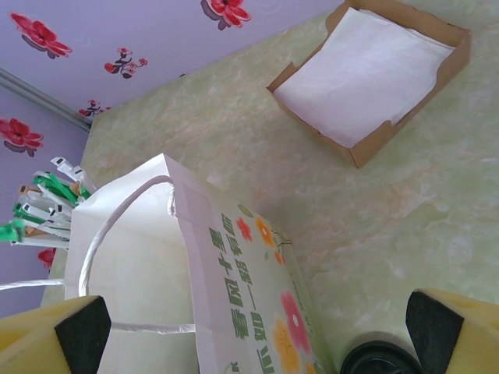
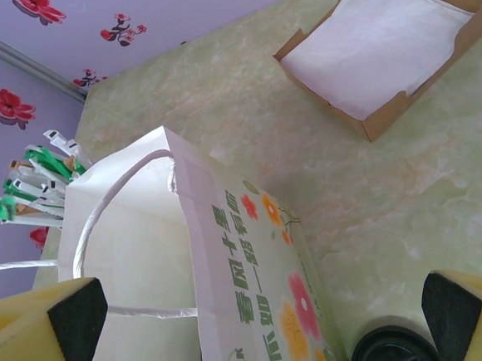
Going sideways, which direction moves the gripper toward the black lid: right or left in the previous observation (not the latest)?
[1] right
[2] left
1
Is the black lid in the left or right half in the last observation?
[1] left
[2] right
2
